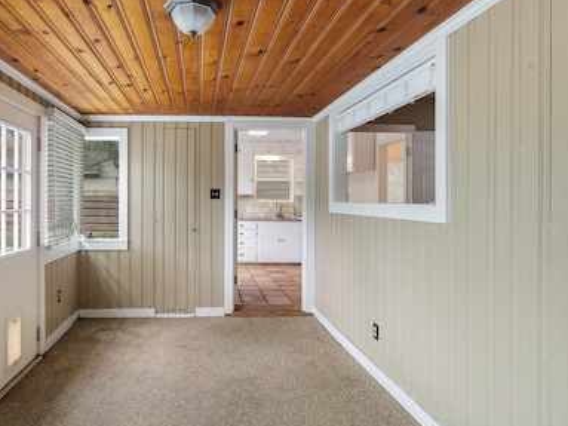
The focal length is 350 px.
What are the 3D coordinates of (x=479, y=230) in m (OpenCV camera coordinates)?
(0.91, 0.08, 1.97)

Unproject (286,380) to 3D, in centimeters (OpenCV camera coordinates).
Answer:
(-2, 125, 271)

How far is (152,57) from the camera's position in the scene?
84.9 inches

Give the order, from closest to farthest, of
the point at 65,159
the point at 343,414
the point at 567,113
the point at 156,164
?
the point at 567,113, the point at 343,414, the point at 65,159, the point at 156,164

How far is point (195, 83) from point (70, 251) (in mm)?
2155

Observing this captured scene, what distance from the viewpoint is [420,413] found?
238 centimetres

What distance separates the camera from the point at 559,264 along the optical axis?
1.59m

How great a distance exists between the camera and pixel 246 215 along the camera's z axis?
7.41 m

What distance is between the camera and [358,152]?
16.5 ft

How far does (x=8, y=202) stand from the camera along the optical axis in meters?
2.16

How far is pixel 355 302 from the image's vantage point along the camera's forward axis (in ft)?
10.8

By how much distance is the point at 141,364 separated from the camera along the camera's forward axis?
8.82 feet

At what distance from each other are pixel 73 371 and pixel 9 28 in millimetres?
2399

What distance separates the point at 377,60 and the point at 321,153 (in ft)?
5.09

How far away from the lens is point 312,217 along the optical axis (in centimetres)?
422

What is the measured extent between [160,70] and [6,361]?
2.36 meters

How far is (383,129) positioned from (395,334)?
2356 mm

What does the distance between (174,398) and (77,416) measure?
2.01 ft

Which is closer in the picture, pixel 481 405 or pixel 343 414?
pixel 481 405

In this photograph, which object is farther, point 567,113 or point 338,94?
point 338,94

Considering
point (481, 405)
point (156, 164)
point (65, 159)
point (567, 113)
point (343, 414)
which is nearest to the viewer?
point (567, 113)

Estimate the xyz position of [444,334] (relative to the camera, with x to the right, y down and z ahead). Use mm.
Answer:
(843, 677, 2215)
